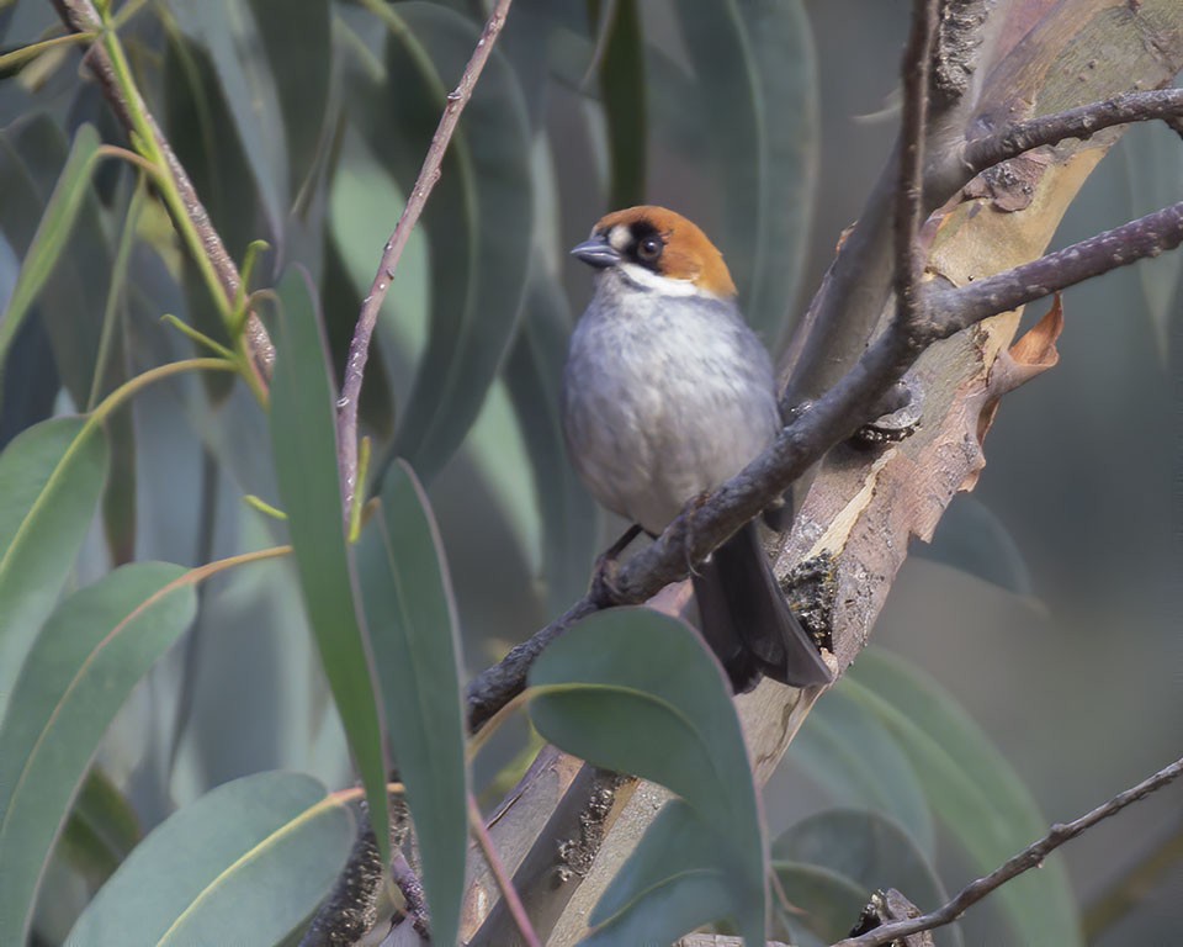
The perched bird at pixel (682, 422) has a depth from the camera of 0.686m.
The real-world distance between the perched bird at pixel (682, 422) and the spot at pixel (613, 446) is approximately 0.026m.
The spot at pixel (409, 90) is at a depth of 0.773m.
